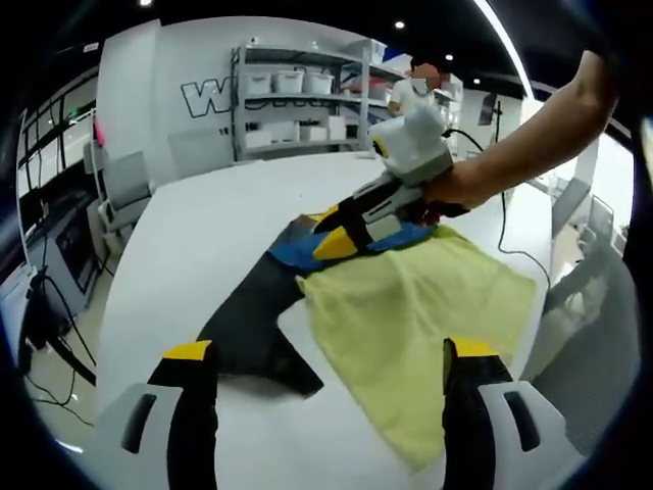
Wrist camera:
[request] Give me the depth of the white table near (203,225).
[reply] 42.7 centimetres
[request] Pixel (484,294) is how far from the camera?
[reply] 25.9 centimetres
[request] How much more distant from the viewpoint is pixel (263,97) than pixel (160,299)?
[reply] 140.5 centimetres
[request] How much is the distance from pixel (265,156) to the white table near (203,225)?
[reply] 227.9 centimetres
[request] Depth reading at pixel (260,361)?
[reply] 15.0 centimetres
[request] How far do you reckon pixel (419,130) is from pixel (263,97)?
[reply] 208.0 centimetres
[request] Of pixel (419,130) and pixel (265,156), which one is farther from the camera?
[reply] Pixel (265,156)
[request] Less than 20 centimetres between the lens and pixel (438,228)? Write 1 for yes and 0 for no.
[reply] 0
